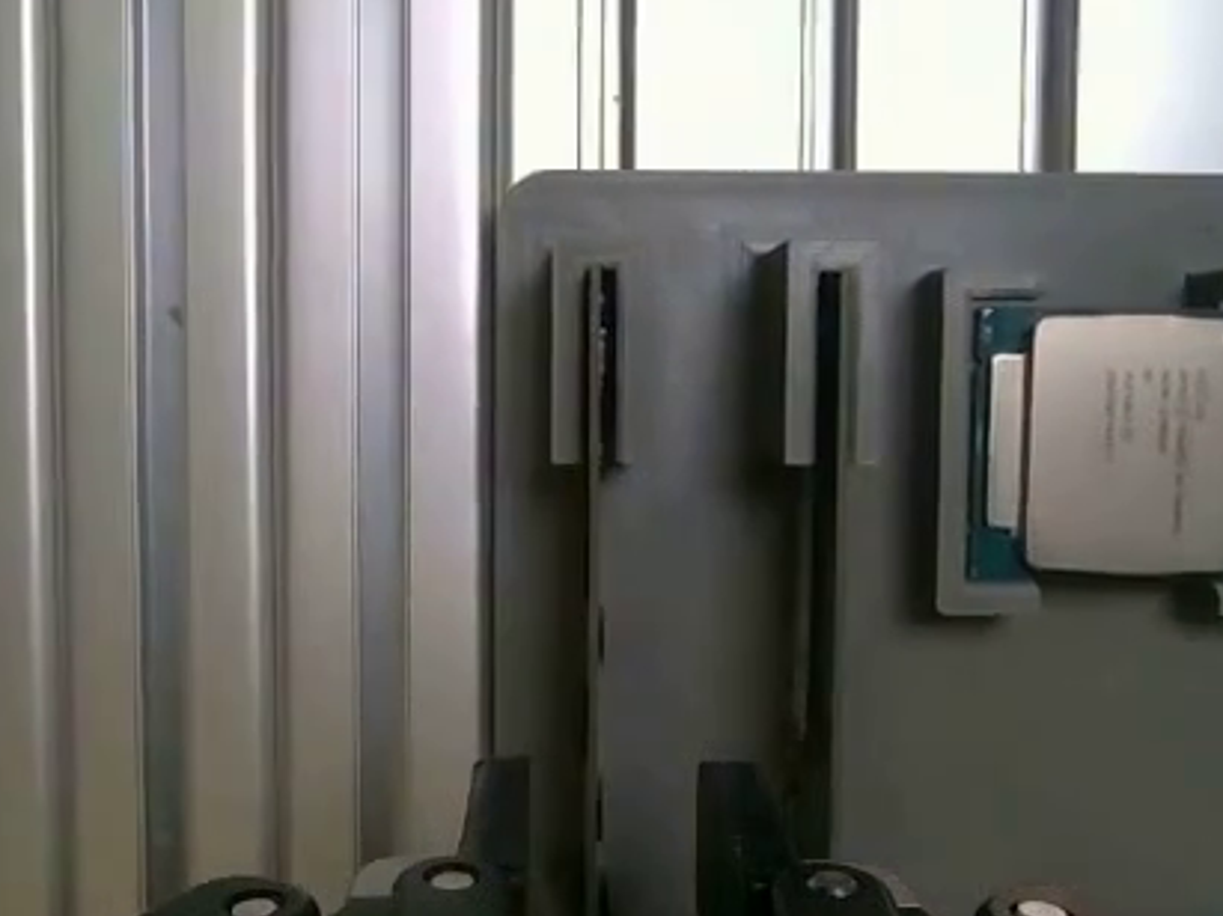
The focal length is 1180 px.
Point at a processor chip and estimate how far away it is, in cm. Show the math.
Position in the image: (1144, 402)
Endpoints: (1142, 316), (1142, 572)
Apparent size = 572 − 316 = 256 px
Physical size ≈ 4.2 cm
Depth = focal length × physical size / apparent size = 1180 × 4.2 / 256 = 19.4 cm
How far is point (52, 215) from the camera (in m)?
0.212
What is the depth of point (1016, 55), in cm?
20.8
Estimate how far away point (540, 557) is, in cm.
20.9
